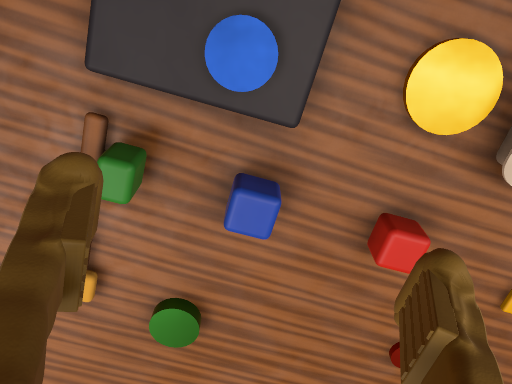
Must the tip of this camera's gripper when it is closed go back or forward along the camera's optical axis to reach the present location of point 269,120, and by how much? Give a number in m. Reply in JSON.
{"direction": "forward", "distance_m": 0.283}

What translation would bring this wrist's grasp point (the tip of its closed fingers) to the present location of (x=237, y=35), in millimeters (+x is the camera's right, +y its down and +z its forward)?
(-18, -157, 238)

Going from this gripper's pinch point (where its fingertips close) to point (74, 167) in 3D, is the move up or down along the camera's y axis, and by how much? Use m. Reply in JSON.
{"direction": "up", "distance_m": 0.022}

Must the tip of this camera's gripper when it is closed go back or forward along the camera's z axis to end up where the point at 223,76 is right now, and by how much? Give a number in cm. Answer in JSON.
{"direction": "forward", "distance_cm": 25.3}

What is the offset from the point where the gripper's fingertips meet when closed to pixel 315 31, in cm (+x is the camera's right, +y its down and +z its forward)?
(5.4, -16.4, 24.6)

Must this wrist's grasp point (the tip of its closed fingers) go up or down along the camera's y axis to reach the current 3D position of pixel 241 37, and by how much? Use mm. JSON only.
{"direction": "up", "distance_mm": 155}

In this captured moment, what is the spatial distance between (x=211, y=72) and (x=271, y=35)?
0.212 ft

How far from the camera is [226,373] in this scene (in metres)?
0.619

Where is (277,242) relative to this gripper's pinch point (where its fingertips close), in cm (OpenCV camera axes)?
(2.6, 4.9, 38.8)

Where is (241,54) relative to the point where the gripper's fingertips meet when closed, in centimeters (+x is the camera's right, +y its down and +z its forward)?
(-1.4, -14.2, 24.5)

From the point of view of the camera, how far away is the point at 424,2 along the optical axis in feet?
1.336

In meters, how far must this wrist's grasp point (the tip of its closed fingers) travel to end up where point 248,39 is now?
0.285

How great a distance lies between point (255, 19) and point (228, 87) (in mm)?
65

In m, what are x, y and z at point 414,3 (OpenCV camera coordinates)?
(0.157, -0.187, 0.408)

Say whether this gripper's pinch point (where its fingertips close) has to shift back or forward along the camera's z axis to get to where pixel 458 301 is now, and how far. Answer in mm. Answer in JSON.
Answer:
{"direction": "back", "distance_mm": 21}

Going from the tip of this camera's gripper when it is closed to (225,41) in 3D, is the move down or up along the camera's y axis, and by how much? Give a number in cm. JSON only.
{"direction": "up", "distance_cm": 15.2}

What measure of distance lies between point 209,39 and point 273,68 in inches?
2.52

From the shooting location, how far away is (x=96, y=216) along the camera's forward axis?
124mm

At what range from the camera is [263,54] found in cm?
38.0

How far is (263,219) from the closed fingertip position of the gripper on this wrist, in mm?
313
